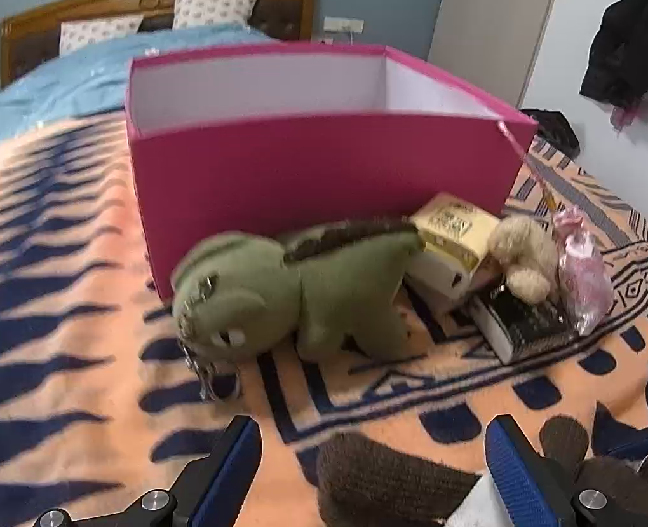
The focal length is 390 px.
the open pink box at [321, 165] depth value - 8 inches
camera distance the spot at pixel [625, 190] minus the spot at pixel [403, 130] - 41 inches
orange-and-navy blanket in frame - yes
